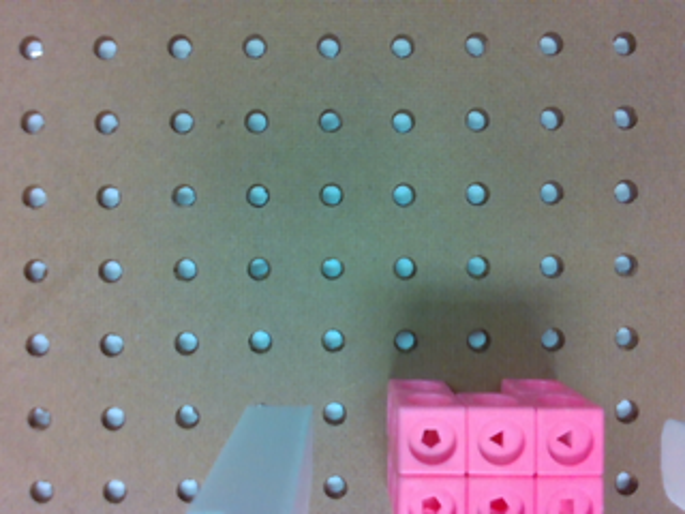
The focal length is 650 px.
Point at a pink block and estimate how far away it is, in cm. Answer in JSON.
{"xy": [499, 422], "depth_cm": 18.3}
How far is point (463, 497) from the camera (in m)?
0.183
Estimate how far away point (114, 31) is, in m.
0.221
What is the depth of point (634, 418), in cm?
22.5
